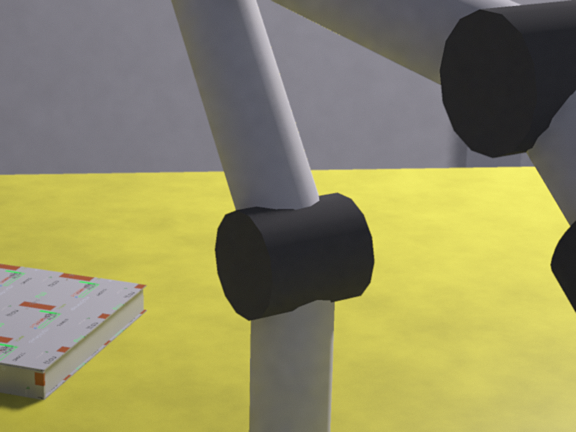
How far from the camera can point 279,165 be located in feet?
2.36

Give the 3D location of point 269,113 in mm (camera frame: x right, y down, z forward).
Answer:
(-10, -53, 726)

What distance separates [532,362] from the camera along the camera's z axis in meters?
0.98

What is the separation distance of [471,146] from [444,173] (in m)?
0.87

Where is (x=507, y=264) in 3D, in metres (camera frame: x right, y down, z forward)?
(0.183, 0.041, 1.165)

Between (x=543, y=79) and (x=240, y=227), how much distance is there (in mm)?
232

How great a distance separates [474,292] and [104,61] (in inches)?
95.14

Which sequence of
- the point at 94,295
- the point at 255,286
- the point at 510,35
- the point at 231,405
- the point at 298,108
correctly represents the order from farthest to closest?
1. the point at 298,108
2. the point at 94,295
3. the point at 231,405
4. the point at 255,286
5. the point at 510,35

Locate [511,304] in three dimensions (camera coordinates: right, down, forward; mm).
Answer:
(173, 69, 1079)

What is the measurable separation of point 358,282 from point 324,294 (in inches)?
0.83

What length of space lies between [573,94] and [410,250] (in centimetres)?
67.0

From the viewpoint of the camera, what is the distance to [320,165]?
134.89 inches

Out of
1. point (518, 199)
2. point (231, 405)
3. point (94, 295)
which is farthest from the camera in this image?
point (518, 199)

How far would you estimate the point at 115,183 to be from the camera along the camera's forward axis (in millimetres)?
1356

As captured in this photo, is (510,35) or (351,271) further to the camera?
(351,271)

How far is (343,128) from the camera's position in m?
3.39

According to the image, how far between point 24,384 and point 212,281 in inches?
9.52

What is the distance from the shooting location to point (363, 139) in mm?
3394

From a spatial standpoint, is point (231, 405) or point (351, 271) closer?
point (351, 271)

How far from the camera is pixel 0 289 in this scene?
1.03m

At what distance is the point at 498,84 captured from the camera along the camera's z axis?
1.755 feet

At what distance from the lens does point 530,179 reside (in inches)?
55.19
